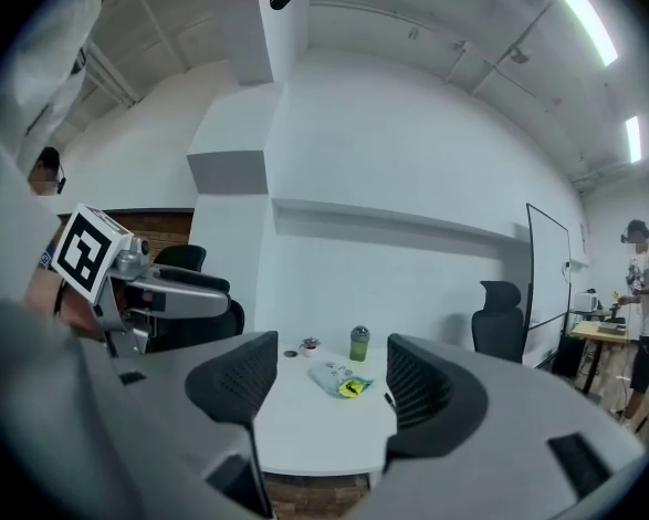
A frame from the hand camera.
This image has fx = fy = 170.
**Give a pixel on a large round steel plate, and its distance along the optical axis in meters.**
I can't spot any large round steel plate.

**How far away from the viewer does the pouch sit? Report lengths in meters. Tell me briefly.**
About 0.501 m from the camera.

**Where along the depth axis is the spot at pixel (279, 328), counting from the camera? Report lengths in meters. Tell me briefly.**
It's 0.882 m away.

